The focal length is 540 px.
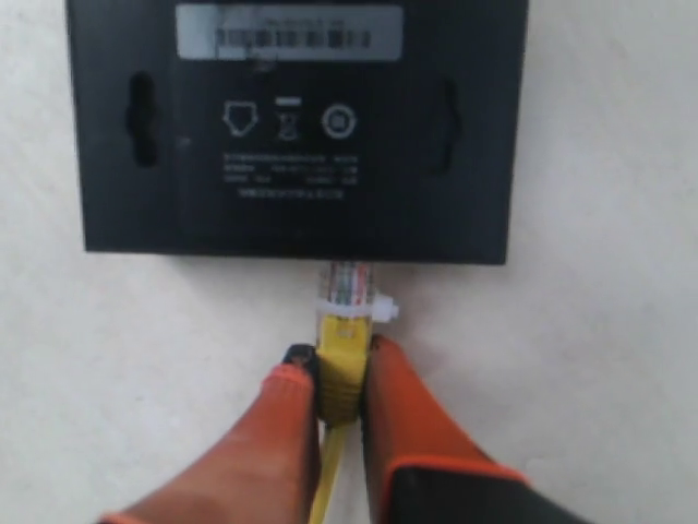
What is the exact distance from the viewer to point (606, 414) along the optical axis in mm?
128

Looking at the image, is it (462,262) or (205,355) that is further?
(205,355)

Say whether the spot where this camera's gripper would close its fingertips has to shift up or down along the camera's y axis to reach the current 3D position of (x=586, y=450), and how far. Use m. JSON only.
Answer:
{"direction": "down", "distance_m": 0.019}

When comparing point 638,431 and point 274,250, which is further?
point 638,431

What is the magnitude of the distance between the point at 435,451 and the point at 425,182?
0.044 m

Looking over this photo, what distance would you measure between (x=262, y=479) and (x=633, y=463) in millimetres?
104

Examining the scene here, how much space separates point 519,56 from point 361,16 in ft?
0.088

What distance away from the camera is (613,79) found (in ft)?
0.374

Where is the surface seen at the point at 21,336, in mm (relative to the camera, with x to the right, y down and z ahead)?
(-82, 24, 136)

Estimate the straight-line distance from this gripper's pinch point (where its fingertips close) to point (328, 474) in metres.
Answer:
0.022

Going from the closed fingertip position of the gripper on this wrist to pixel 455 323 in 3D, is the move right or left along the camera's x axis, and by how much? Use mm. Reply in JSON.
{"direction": "right", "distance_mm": 26}

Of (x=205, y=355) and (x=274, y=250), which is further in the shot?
(x=205, y=355)

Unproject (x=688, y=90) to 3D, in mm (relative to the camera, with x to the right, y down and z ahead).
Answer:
(71, -31, 113)

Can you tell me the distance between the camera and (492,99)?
91mm

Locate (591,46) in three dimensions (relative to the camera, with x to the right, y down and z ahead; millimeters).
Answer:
(51, -40, 113)

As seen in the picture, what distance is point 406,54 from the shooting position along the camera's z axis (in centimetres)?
9.0

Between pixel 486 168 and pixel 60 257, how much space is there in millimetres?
102

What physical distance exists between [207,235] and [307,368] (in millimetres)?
31

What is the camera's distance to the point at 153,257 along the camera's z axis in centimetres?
12.9

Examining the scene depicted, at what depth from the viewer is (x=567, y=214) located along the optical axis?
0.120 metres

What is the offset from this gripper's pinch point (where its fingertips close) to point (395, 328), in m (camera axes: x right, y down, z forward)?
(0.012, -0.011, 0.008)

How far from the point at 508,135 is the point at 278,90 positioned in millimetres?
40

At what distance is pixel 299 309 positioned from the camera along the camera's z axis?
12.9 centimetres

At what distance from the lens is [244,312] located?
130mm

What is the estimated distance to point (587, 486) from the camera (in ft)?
0.434
